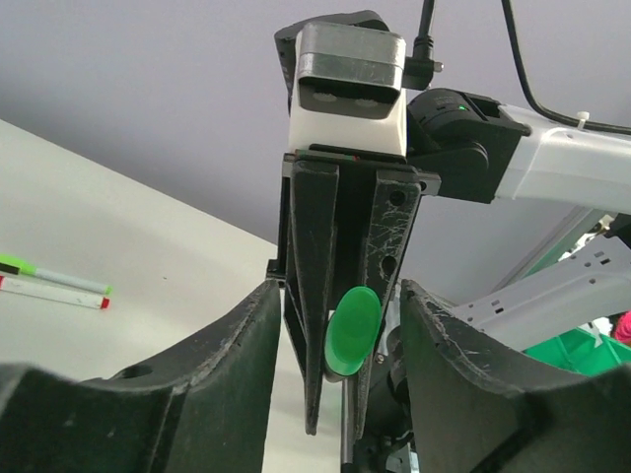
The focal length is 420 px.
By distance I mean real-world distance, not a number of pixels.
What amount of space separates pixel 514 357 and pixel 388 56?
0.127 m

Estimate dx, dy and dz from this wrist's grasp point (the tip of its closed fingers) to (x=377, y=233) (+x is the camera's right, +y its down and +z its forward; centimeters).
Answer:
(2.1, -2.0, 5.0)

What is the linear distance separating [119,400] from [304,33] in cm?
15.6

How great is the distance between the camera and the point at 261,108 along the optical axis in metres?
0.627

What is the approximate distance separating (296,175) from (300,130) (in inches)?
1.03

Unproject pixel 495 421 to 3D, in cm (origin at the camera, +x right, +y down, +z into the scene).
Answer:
(2.4, 2.4, 5.4)

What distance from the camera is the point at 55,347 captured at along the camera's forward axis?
0.403 meters

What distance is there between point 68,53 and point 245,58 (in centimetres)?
24.0

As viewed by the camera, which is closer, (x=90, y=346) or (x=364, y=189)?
(x=364, y=189)

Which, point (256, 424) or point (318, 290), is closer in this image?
point (256, 424)

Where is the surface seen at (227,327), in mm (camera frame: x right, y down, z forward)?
(-21, 22, 101)

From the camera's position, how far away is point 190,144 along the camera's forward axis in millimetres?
659

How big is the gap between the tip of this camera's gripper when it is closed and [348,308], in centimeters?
1.7

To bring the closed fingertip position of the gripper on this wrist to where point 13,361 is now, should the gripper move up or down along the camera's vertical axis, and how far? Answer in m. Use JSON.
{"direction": "down", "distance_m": 0.089}

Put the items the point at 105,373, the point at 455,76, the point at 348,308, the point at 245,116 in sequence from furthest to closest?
1. the point at 245,116
2. the point at 455,76
3. the point at 105,373
4. the point at 348,308

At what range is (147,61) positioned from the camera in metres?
0.600

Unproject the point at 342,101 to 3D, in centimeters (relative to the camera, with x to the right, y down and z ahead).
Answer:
(1.2, -6.0, 18.8)

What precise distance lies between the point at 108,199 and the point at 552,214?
0.695 m

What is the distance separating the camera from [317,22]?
6.53 inches

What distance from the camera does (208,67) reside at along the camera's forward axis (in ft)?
1.968

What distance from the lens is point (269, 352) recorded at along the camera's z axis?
0.125m

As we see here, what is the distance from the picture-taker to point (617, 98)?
58.5 cm

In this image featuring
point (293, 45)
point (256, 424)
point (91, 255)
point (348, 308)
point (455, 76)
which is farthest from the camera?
point (455, 76)

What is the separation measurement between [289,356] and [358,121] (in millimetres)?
386

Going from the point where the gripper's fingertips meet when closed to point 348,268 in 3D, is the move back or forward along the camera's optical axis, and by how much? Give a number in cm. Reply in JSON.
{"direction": "forward", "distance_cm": 7.3}

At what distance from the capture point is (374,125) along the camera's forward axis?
20.2 cm

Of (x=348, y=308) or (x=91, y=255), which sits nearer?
(x=348, y=308)
